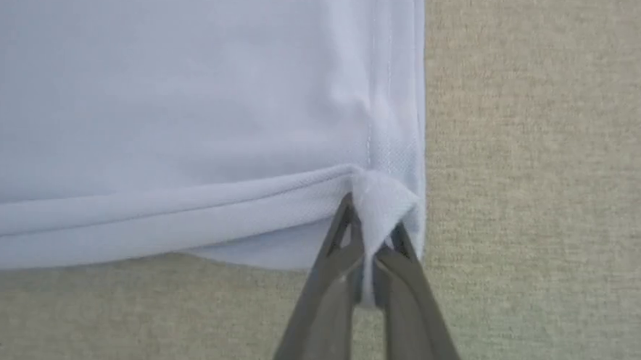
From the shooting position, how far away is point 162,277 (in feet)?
0.45

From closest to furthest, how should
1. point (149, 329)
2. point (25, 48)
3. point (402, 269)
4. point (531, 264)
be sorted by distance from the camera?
1. point (402, 269)
2. point (531, 264)
3. point (149, 329)
4. point (25, 48)

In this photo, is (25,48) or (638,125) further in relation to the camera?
(25,48)

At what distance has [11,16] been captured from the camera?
175 millimetres

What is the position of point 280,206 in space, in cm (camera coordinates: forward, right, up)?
(12.9, -1.4, -0.9)

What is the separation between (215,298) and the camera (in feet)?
0.43

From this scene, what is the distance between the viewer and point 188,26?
0.16 m

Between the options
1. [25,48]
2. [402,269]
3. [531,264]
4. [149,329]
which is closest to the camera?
[402,269]

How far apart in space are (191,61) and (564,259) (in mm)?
161

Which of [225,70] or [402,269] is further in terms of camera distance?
[225,70]

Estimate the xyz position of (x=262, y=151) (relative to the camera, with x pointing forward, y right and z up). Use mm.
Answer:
(138, -21, 11)

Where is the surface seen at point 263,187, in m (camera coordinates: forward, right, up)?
(0.132, -0.020, -0.003)

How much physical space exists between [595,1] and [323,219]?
0.15m

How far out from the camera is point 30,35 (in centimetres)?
17.0

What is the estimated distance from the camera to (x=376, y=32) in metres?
0.14

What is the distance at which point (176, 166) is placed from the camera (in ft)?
0.47

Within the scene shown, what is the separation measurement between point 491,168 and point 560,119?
0.03 meters

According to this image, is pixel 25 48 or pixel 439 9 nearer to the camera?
pixel 439 9

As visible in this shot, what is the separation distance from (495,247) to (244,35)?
0.13m

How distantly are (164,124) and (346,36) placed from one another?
0.268 feet

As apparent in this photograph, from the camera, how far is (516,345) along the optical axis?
4.23 inches

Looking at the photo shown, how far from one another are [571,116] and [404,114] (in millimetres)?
63

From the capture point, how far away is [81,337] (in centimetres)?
13.7
